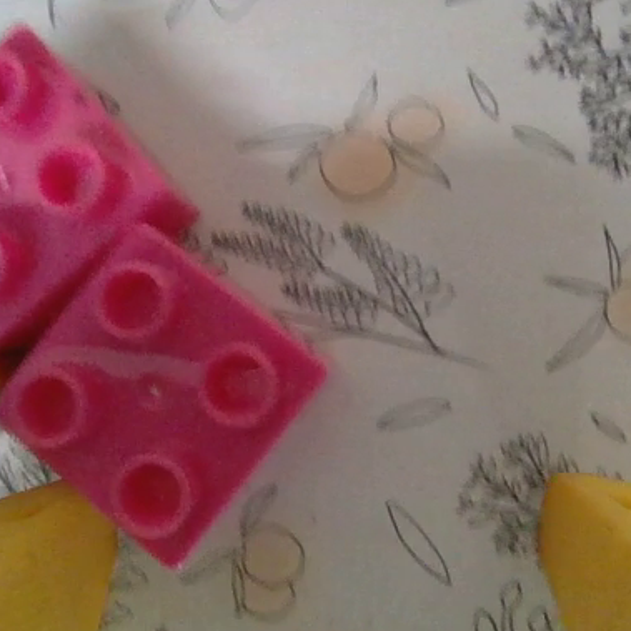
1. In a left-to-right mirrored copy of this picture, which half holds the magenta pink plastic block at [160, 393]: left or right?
right
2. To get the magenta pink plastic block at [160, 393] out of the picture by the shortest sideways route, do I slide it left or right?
left
